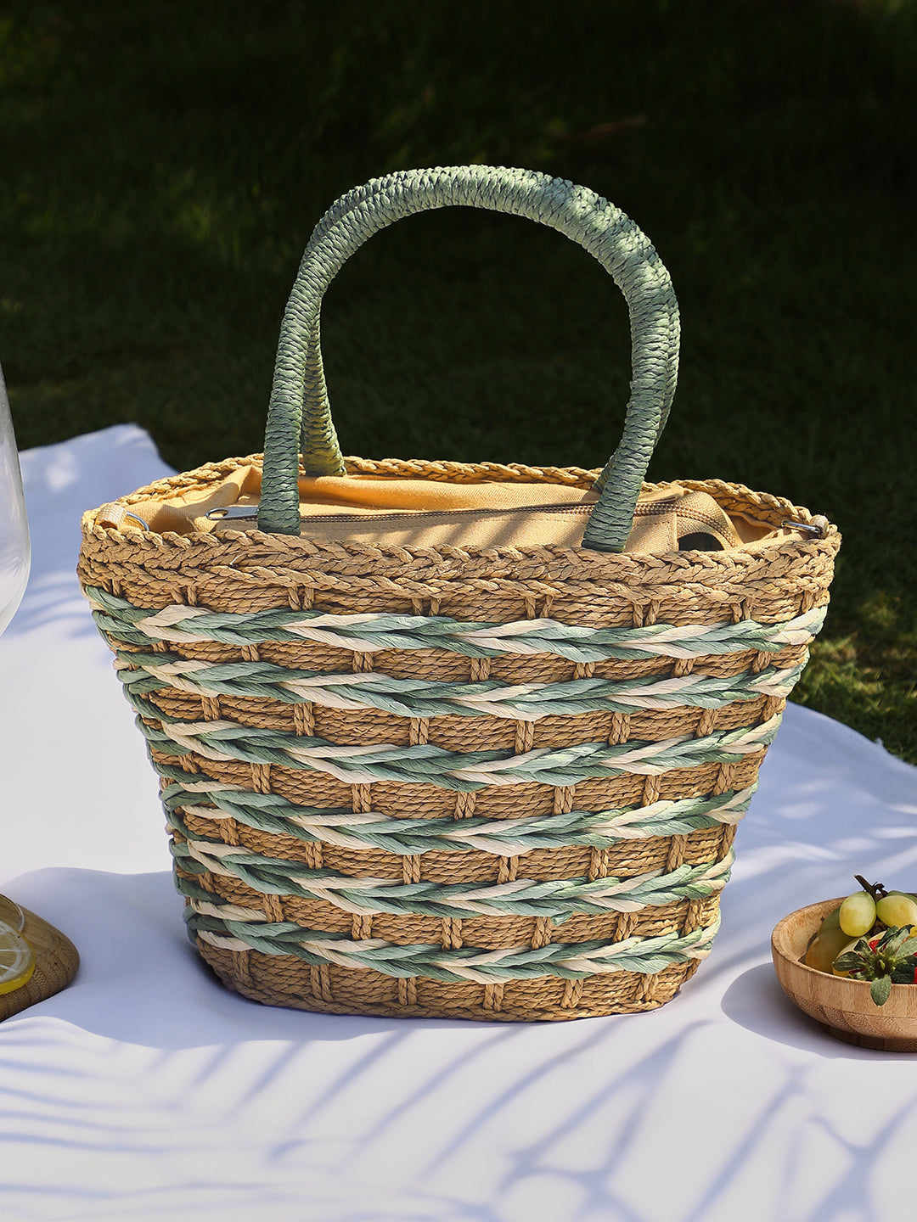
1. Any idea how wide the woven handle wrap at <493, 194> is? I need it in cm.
17.3 centimetres, roughly.
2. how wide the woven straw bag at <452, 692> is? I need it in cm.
Close to 36.2 centimetres.
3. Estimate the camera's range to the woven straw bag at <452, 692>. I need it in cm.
The depth is 77.4 centimetres.
